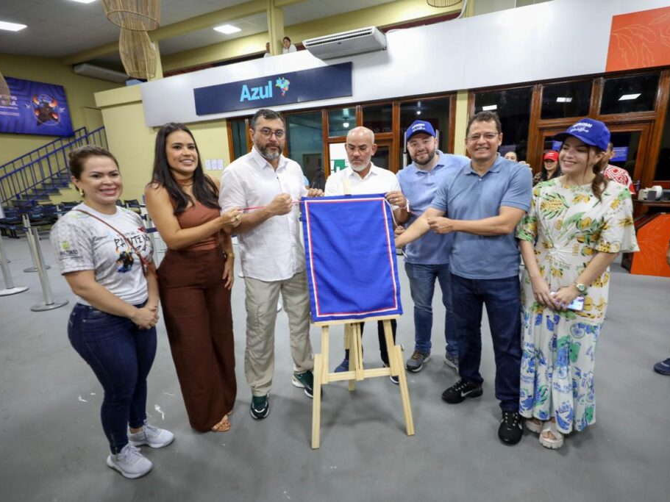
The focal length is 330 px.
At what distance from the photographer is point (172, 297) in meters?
1.77

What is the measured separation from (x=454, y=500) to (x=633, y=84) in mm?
6373

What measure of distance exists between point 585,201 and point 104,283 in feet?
7.18

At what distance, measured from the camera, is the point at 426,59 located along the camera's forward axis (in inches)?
227

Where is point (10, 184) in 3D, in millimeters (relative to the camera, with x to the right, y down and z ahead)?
(-9525, -1974, 10274)

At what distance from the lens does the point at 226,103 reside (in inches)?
307

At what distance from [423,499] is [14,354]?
356 cm

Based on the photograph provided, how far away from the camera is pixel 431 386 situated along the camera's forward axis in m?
2.30

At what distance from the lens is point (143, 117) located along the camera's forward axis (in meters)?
9.47

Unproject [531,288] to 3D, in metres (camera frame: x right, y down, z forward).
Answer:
(1.04, 0.20, 1.72)

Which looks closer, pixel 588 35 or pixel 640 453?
pixel 640 453

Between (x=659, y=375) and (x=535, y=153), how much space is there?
4.36 meters

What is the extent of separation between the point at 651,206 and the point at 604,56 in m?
2.30

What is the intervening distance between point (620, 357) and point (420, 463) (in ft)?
6.49

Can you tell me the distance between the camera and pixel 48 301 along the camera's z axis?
4.19 metres

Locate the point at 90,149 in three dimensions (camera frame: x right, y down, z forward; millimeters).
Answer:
(-1062, -442, 1504)

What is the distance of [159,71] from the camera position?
8872 millimetres

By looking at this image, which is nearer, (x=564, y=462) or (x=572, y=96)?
(x=564, y=462)

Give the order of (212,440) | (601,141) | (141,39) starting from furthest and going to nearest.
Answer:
(141,39), (212,440), (601,141)

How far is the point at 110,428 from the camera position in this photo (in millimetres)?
1646

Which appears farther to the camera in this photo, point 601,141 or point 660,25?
point 660,25

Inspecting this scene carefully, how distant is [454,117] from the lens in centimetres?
596

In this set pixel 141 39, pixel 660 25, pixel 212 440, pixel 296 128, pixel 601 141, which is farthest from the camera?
pixel 296 128
